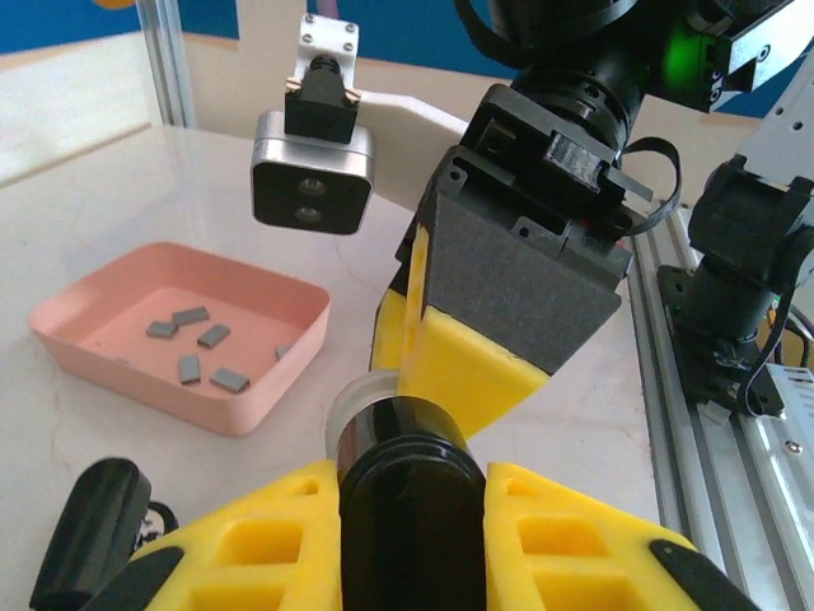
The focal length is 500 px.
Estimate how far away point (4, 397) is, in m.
0.332
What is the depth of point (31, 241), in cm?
48.6
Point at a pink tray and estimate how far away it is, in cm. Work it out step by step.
Location: (92, 327)
Endpoints: (63, 291), (302, 371)
Size in the image = √((302 − 63)² + (371 − 291)²) = 252 px
Actual size ≈ 18.5 cm
Distance from the camera = focal length × actual size / size in the image = 500 × 18.5 / 252 = 36.7 cm
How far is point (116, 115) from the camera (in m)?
0.724
